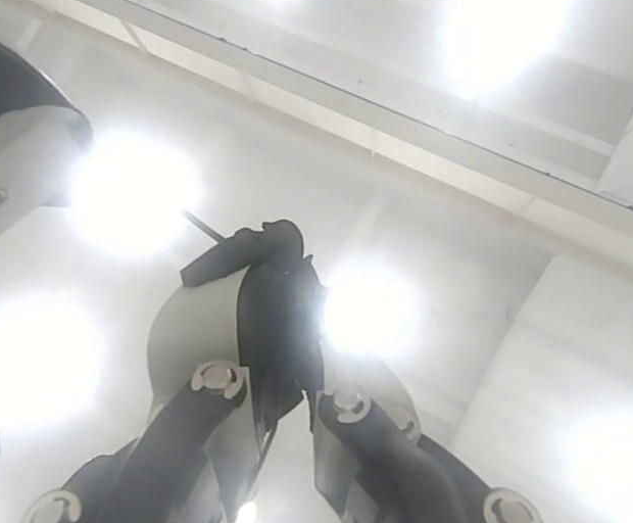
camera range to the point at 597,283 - 5.07 m
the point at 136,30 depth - 4.61 m
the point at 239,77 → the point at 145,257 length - 2.06 m
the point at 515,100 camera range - 4.92 m
